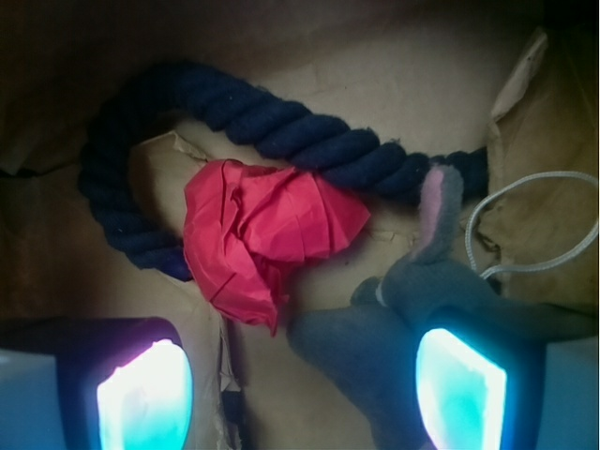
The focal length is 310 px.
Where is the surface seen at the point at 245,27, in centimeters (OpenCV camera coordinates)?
(-1.5, -7.6, 11.2)

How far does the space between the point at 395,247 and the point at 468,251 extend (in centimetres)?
2.6

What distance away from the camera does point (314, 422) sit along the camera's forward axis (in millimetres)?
121

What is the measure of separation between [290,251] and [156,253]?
5.7cm

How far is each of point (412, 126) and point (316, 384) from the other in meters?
0.11

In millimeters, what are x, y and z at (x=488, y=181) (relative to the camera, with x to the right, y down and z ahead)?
(69, -16, 101)

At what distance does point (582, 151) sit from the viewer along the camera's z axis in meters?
0.10

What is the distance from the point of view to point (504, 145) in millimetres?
100

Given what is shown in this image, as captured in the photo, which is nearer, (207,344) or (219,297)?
(219,297)

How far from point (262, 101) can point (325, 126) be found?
2.4 cm

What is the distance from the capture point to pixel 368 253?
0.385ft

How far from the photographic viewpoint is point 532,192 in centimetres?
10.2

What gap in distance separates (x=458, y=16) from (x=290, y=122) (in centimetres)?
7.8

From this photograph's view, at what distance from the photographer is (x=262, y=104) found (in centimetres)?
10.0

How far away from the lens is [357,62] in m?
0.11

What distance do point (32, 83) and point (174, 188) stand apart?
0.06 m

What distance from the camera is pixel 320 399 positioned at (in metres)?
0.12

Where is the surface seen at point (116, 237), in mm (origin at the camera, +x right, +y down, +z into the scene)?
(-62, 3, 112)

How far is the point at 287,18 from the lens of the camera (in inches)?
4.38
